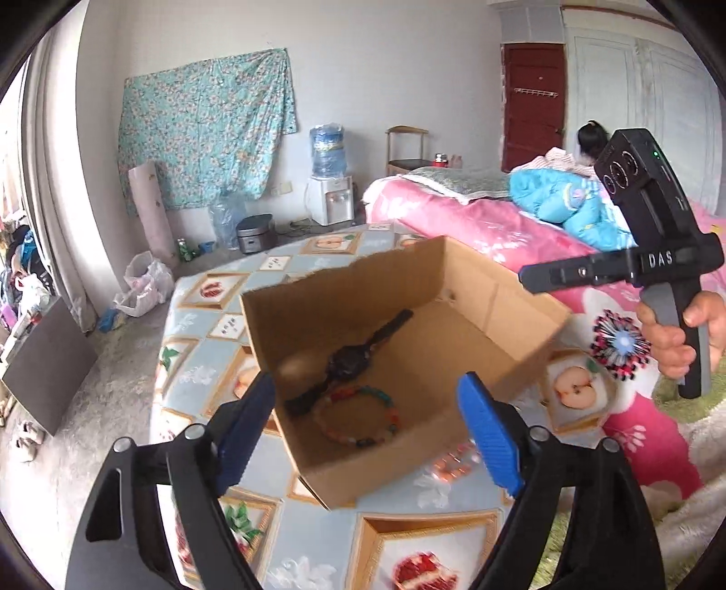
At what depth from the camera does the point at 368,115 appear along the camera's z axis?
6.045 ft

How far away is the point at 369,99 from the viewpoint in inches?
69.71

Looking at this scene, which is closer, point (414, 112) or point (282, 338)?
point (282, 338)

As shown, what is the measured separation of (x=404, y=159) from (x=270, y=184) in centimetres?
114.9

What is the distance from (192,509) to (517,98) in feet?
11.099

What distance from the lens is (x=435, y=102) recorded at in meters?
1.965

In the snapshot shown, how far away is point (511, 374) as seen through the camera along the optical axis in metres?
0.225

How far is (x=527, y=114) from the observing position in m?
1.994

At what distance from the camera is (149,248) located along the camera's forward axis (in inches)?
59.04

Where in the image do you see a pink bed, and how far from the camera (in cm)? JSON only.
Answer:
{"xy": [476, 222], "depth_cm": 65.2}

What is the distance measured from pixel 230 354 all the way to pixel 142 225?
1.835 meters

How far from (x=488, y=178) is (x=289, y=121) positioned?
150.2 cm

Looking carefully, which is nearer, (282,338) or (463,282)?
(282,338)

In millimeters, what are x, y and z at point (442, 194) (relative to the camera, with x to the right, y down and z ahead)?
(267, -378, 864)

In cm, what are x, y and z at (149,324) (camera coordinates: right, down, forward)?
(-112.8, 10.0, 115.3)

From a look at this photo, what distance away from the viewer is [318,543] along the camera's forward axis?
181 millimetres

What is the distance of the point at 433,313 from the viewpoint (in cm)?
43.0

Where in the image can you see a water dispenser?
(329, 181)

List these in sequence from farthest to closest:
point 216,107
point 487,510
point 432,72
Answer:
point 432,72
point 216,107
point 487,510
